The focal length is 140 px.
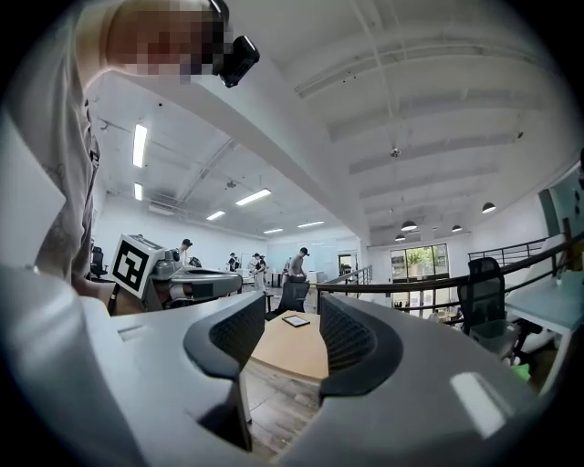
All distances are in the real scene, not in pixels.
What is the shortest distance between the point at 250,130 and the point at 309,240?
5.978 metres

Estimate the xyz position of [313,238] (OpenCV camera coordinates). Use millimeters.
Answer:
(1151, 438, 6594)

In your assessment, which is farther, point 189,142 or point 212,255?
point 212,255

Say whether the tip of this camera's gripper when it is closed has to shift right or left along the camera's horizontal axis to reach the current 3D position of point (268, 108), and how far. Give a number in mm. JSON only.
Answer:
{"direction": "left", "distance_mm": 186}

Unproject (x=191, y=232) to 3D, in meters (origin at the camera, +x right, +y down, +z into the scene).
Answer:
(-4.429, 0.121, 5.451)

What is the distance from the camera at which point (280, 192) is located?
455.1 cm

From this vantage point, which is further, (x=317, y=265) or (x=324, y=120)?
(x=317, y=265)

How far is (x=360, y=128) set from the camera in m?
2.112

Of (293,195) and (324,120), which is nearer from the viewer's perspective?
(324,120)

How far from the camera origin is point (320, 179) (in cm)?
178.5

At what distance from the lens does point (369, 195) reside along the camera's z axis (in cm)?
435.2

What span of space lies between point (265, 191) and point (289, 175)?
1.761 meters

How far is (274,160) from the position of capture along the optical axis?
1.260m

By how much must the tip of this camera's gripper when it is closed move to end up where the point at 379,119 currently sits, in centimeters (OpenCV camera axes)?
(163.0, -204.2, 173.7)

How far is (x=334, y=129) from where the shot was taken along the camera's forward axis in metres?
2.244

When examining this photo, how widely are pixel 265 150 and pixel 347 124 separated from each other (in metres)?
2.036

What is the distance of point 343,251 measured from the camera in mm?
5996

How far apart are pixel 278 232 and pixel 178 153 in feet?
17.725

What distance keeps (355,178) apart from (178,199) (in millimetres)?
6437

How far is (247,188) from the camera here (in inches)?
167.69

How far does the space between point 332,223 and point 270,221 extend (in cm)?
312.2

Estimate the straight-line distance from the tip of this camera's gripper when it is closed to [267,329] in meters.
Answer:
1.071

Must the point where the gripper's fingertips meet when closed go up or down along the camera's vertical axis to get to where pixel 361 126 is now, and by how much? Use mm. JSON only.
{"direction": "up", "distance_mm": 2001}

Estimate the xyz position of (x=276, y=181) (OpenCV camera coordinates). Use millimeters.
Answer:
(-396, -1412, 3882)

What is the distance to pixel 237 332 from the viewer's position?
0.067 metres

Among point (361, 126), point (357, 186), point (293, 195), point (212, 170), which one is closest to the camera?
point (361, 126)

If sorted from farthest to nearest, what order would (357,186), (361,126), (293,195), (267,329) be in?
(293,195) > (357,186) > (361,126) > (267,329)
